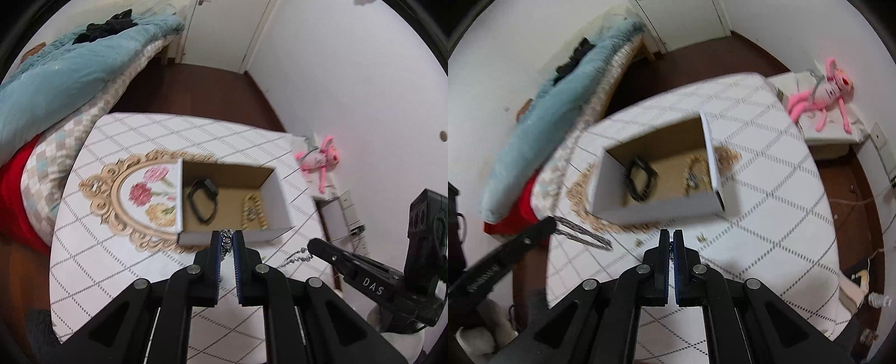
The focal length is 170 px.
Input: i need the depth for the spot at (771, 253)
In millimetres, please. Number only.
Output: 173
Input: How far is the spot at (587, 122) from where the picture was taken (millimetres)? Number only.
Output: 578
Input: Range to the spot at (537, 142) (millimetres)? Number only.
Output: 427
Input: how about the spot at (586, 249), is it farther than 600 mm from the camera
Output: No.
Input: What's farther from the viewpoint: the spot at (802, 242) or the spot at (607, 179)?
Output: spot at (607, 179)
